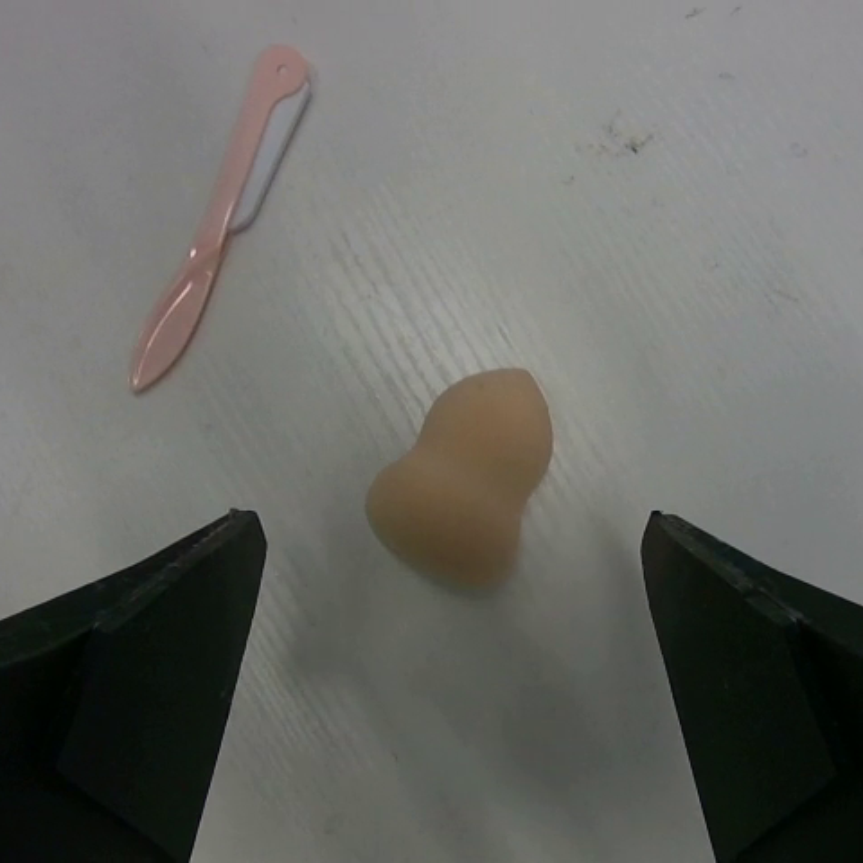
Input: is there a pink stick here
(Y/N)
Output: Y.
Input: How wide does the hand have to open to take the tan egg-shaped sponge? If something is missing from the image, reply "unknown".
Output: Close to 3.1 centimetres.
